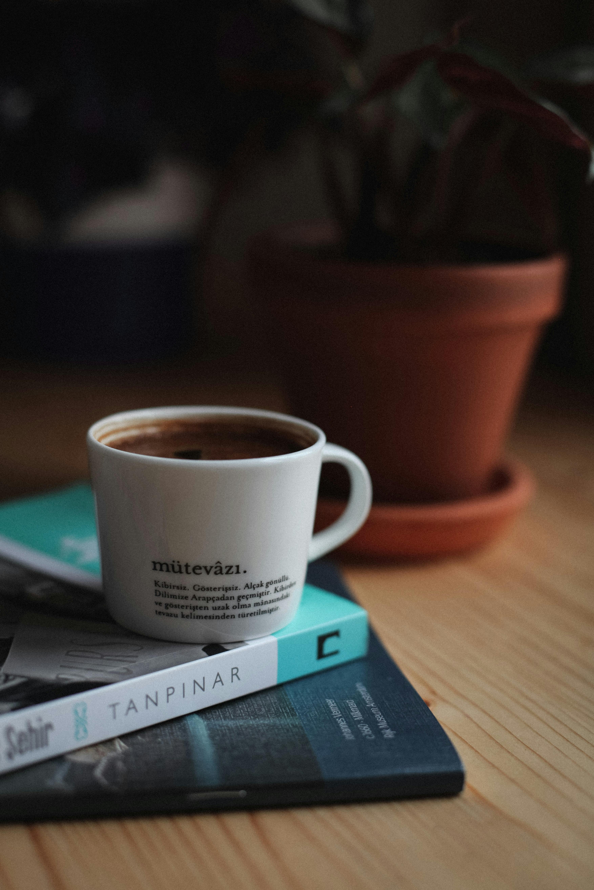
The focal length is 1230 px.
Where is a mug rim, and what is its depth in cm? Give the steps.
Location: (199, 412)
Endpoints: (86, 432), (325, 437)
Span in pixels = √((325 − 86)² + (437 − 432)²) = 239 px
Actual span ≈ 9.7 cm
Depth = focal length × actual span ÷ span in pixels = 1230 × 9.7 ÷ 239 = 49.9 cm
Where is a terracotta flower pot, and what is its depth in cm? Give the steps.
Location: (404, 355)
Endpoints: (252, 275), (511, 414)
Span in pixels = √((511 − 252)² + (414 − 275)²) = 294 px
Actual span ≈ 14.1 cm
Depth = focal length × actual span ÷ span in pixels = 1230 × 14.1 ÷ 294 = 59.0 cm
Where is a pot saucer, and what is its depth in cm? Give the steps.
Location: (436, 519)
Endpoints: (315, 529), (532, 494)
Span in pixels = √((532 − 315)² + (529 − 494)²) = 220 px
Actual span ≈ 10.6 cm
Depth = focal length × actual span ÷ span in pixels = 1230 × 10.6 ÷ 220 = 59.3 cm
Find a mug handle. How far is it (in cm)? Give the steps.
Location: (352, 506)
Endpoints: (333, 549), (355, 455)
Span in pixels = √((355 − 333)² + (549 − 455)²) = 97 px
Actual span ≈ 4.0 cm
Depth = focal length × actual span ÷ span in pixels = 1230 × 4.0 ÷ 97 = 50.7 cm
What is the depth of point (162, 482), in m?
0.45
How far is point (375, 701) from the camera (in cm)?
46.3
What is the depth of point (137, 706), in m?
0.43
